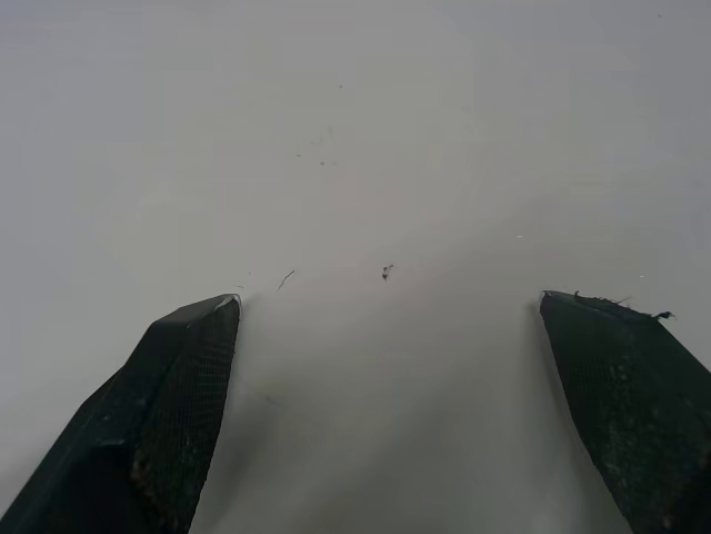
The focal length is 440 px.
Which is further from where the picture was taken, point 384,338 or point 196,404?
point 384,338

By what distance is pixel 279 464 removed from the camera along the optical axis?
0.088 m

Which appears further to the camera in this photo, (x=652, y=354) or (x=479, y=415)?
(x=479, y=415)

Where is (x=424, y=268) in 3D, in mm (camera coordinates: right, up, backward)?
(18, 1, -111)

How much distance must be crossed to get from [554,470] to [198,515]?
0.070 meters

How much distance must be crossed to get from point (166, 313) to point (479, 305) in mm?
75

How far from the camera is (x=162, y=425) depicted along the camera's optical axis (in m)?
0.063

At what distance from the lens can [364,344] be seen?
0.101 meters

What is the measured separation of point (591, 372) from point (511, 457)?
0.025 m

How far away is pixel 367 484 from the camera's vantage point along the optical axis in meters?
0.087

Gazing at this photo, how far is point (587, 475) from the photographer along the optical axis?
87mm

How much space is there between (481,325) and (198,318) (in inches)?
2.47

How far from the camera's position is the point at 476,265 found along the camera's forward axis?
0.110m

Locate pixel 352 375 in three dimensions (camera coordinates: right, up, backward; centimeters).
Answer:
(0.0, -2.3, -9.8)

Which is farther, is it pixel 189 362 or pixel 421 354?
pixel 421 354

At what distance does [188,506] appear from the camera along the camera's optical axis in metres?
0.072

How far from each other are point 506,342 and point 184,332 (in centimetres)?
6.9

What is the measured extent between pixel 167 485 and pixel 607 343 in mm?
73

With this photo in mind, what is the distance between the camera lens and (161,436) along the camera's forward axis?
0.063 m

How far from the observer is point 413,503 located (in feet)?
0.280

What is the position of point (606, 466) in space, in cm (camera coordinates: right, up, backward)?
(4.2, -3.2, -7.4)
